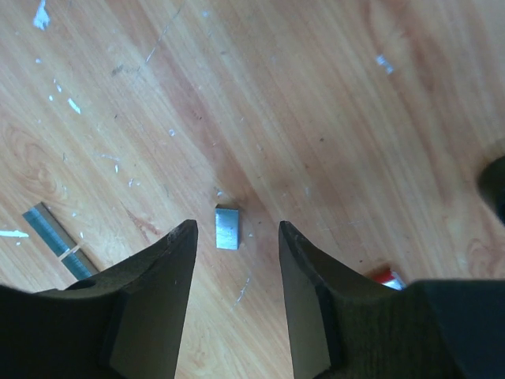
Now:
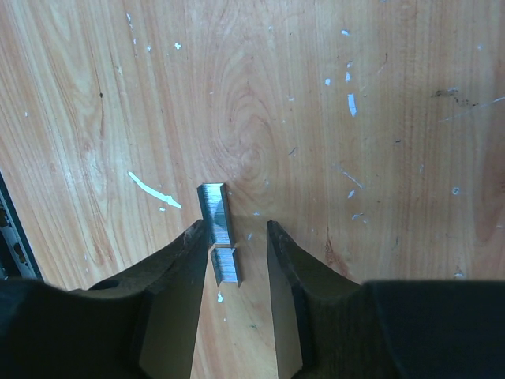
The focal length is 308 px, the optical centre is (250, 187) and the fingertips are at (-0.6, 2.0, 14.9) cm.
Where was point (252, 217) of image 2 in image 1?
[74, 218]
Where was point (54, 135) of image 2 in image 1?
out of view
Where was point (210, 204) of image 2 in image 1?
[43, 224]
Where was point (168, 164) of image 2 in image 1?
[0, 206]
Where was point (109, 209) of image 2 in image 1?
out of view
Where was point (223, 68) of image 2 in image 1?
out of view
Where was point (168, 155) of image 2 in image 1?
out of view
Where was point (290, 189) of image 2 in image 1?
[81, 185]
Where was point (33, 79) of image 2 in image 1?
out of view
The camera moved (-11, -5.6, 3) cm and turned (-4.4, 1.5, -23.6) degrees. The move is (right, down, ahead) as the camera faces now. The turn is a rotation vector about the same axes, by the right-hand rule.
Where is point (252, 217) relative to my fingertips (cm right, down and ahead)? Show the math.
In image 1: (74, 218)
Lens distortion: small
Corrected for the turn = (74, 218) rotated by (4.4, -1.5, 23.6) degrees = (70, 119)
Shift in x = 70 − 252 = -182 px
Pixels from centre = 70 − 250 = -180 px
Depth = (focal length × move right − pixels from centre × move ahead) / shift = (308 × (-11) − (-180) × 3) / (-182) = (-3388 − (-540)) / (-182) = -2848 / (-182) = 15.6 cm
Right of the camera = (x − centre x) × depth / focal length = (252 − 250) × 15.6 / 308 = 0.1 cm
Down from the camera = (y − centre y) × depth / focal length = (217 − 187) × 15.6 / 308 = 1.5 cm
Offset = (right, down, depth) − fingertips = (0.1, 1.5, 15.6) − (-0.6, 2.0, 14.9) = (0.7, -0.5, 0.7) cm
Between the fingers? maybe
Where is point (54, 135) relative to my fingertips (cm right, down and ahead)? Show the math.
In image 1: out of view, so can't triangulate
Depth ≈ 17.0 cm
Right of the camera ≈ -11.0 cm
Down from the camera ≈ -2.9 cm
Offset = (right, down, depth) − fingertips = (-11.0, -2.9, 17.0) − (-0.6, 2.0, 14.9) = (-10.4, -4.9, 2.1) cm
Between the fingers? no
